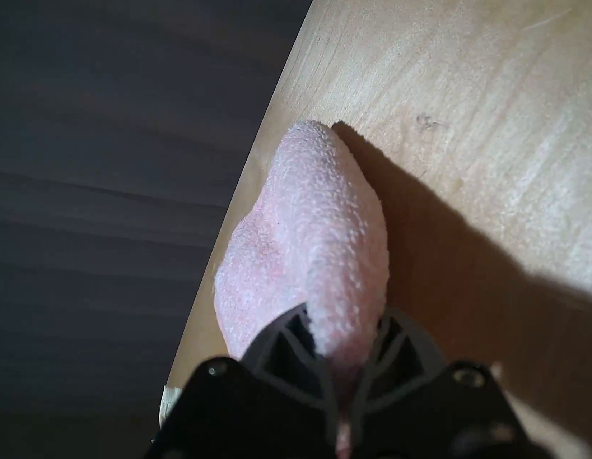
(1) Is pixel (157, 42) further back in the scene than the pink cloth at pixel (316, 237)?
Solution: yes
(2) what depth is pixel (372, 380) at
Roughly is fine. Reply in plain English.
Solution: Roughly 8 cm.
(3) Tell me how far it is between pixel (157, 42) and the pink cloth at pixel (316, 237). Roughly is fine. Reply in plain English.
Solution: ~80 cm
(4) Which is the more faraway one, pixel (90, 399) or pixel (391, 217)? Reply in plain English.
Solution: Pixel (90, 399).
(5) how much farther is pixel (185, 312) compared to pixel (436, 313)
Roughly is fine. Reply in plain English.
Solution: Around 130 cm, I think.
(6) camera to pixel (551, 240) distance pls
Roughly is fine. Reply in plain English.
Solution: Roughly 9 cm.
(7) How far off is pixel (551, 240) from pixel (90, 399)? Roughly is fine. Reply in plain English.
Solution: I'd say 221 cm.
